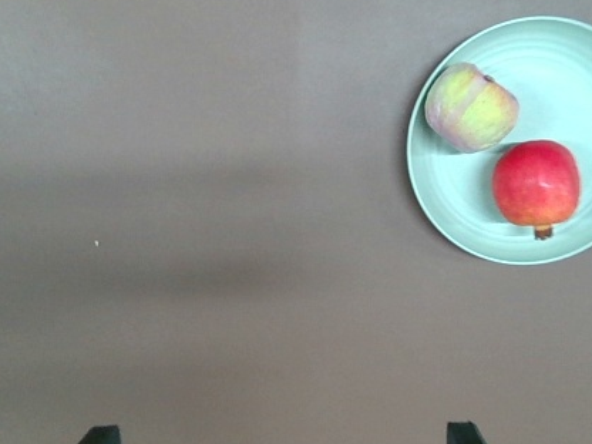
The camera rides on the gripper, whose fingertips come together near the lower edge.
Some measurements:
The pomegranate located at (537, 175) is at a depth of 462 mm.
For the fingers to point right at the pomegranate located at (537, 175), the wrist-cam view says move up.
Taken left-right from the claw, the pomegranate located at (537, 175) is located 196 mm to the right.
